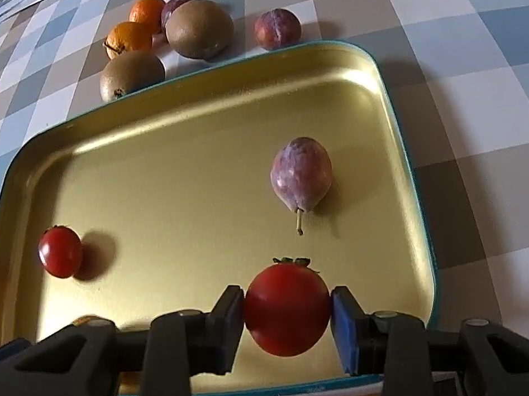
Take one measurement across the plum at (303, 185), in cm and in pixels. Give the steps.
Actual size ≈ 3.3 cm
Edges: (272, 166), (323, 197)
Size in the image = √((323 - 272)² + (197 - 166)²) = 60 px
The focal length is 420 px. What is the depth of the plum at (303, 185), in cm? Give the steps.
Depth = focal length · actual size / size in the image = 420 · 3.3 / 60 = 23.1 cm
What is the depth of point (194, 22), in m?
0.306
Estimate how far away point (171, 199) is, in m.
0.276
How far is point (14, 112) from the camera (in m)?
0.411
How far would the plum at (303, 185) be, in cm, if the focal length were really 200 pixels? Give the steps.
Depth = focal length · actual size / size in the image = 200 · 3.3 / 60 = 11.0 cm
